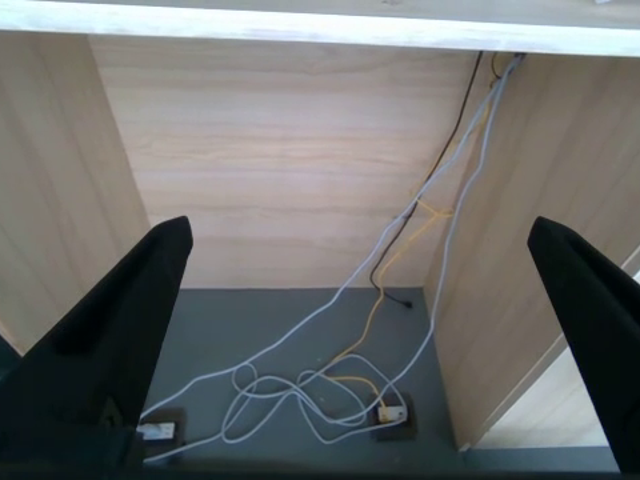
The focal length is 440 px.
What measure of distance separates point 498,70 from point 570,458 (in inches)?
34.14

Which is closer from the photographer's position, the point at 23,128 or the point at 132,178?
the point at 23,128

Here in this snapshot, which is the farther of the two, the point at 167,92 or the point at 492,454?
the point at 492,454

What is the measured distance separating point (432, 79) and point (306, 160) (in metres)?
0.317

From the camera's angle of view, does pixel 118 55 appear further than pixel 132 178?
No

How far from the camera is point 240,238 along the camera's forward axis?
1.192 metres

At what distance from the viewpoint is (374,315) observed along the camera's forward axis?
1.291 meters

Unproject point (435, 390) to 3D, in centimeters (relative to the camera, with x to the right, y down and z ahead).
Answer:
(30.7, 39.7, 116.1)

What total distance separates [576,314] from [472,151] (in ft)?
3.068

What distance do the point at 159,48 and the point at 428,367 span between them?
982 millimetres

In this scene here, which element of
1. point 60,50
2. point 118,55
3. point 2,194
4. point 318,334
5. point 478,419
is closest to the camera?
point 2,194

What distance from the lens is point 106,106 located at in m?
0.879

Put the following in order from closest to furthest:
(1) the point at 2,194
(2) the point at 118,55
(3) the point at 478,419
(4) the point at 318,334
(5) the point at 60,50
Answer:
(1) the point at 2,194 → (5) the point at 60,50 → (2) the point at 118,55 → (3) the point at 478,419 → (4) the point at 318,334

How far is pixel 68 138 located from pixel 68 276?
0.718 feet

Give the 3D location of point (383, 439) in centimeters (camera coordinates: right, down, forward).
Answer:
(15.8, 48.9, 108.1)

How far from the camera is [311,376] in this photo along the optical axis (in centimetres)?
117.4

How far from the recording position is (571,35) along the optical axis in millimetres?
253

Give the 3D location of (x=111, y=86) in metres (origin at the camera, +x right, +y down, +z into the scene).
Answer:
(-0.395, -0.292, 0.867)

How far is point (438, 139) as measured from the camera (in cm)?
97.1

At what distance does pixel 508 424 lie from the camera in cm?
88.7

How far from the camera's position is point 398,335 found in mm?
1253

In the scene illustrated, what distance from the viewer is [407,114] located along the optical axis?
3.037 feet

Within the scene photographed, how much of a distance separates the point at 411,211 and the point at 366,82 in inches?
14.46
